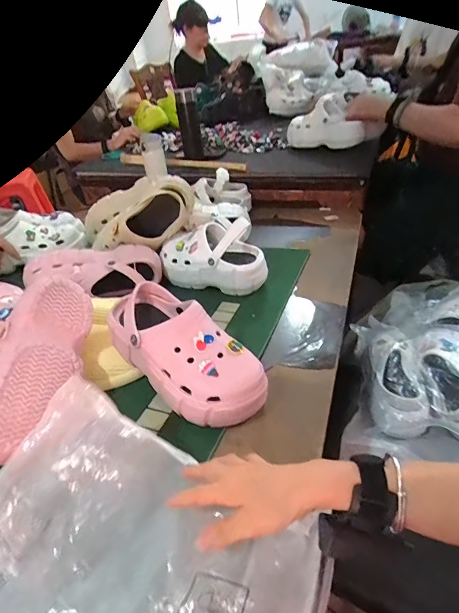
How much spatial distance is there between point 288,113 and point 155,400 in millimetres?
1460

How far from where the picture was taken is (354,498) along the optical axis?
12.30 inches

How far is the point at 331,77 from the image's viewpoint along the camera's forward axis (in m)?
1.782

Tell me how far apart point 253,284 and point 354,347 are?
367 mm

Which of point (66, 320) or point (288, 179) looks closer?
point (66, 320)

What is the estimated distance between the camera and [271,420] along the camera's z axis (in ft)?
1.685

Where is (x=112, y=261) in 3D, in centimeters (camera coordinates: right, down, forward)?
(-23.0, -8.8, 73.9)

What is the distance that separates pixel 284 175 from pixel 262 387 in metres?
0.785

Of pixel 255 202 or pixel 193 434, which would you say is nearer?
pixel 193 434

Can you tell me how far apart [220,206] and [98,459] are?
677mm

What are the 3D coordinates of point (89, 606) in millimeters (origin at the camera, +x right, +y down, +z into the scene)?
(-126, 269, 338)

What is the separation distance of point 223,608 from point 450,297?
3.260ft

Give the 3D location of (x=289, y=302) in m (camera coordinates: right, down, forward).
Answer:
(0.112, -0.007, 0.709)

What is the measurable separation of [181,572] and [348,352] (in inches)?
27.68

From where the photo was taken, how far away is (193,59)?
2492 millimetres

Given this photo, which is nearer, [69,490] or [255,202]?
[69,490]

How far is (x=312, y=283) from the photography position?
851 millimetres

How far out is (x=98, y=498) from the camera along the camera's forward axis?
38.7 centimetres

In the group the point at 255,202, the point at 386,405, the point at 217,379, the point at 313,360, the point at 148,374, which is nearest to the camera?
the point at 217,379

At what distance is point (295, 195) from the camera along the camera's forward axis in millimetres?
1110

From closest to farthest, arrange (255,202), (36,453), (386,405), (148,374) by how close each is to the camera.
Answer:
(36,453) < (148,374) < (386,405) < (255,202)

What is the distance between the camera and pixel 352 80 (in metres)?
1.651

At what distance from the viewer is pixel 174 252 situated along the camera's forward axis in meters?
0.804
